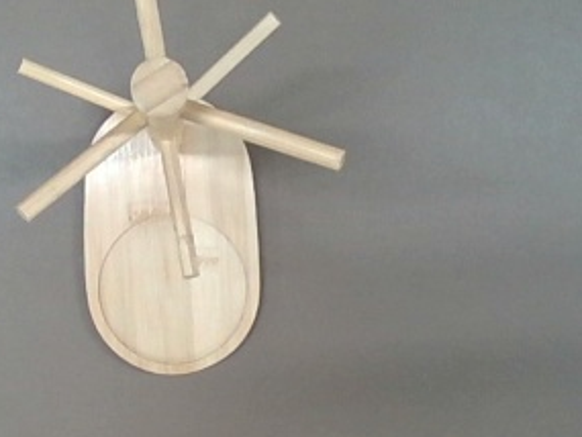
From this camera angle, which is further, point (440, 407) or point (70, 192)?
point (440, 407)

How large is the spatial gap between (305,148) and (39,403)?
354 mm

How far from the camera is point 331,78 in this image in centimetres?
64.5

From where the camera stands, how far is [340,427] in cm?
65.5

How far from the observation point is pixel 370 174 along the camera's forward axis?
65.2 cm

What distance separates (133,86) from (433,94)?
0.37 m

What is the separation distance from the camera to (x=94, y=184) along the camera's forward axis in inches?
23.94

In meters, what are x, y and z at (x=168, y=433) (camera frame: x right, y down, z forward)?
(-0.101, 0.178, 0.634)

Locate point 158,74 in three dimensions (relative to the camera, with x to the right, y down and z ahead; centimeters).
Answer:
(-5.7, -6.1, 34.1)

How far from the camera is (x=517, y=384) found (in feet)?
2.22

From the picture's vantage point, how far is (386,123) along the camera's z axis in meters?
0.65

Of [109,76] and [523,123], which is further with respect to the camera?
[523,123]

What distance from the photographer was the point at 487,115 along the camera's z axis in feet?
2.18

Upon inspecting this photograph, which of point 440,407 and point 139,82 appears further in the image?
point 440,407

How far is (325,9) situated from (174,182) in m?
0.24

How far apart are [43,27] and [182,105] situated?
1.038 ft

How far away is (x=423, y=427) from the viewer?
66.6 cm

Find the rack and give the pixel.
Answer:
(174, 223)
